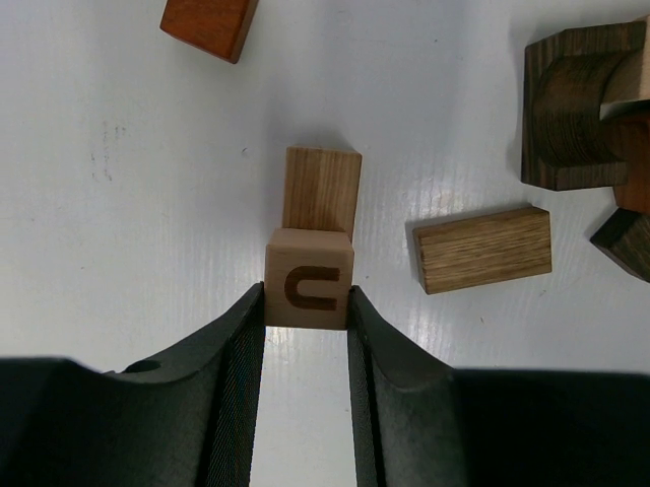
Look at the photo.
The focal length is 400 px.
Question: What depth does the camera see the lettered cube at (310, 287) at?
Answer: Approx. 5 in.

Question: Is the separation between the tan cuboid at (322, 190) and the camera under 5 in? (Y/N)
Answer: N.

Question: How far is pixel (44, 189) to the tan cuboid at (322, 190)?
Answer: Approx. 5 in.

